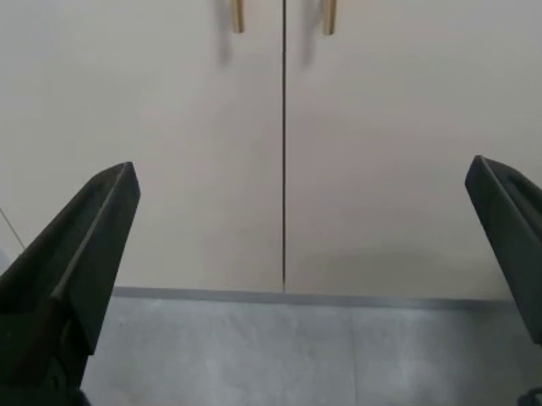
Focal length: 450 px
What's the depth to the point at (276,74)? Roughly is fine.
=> 42 centimetres.
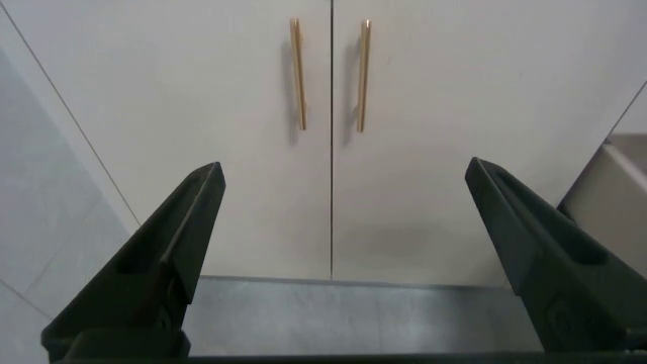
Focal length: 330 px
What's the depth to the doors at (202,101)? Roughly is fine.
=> 44 centimetres.
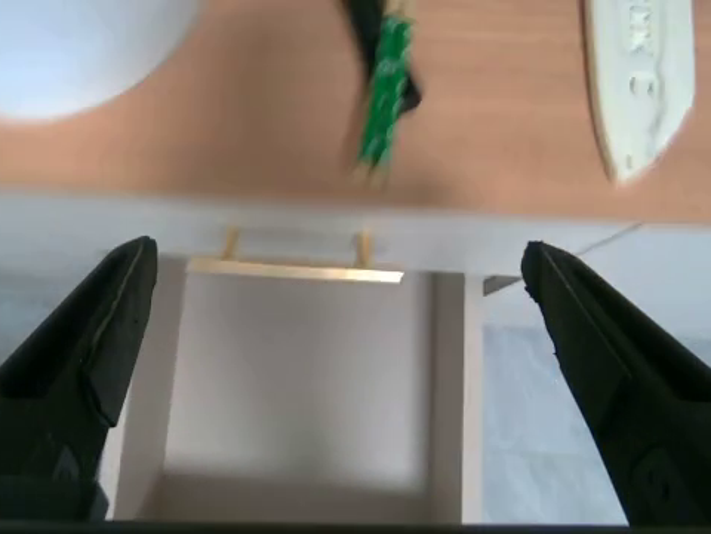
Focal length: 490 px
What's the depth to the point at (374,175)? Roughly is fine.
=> 22 centimetres.
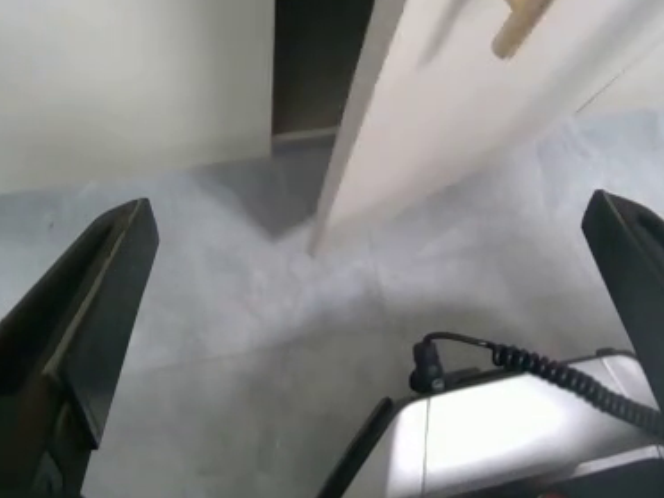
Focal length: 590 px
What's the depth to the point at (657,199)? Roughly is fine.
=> 85 centimetres.
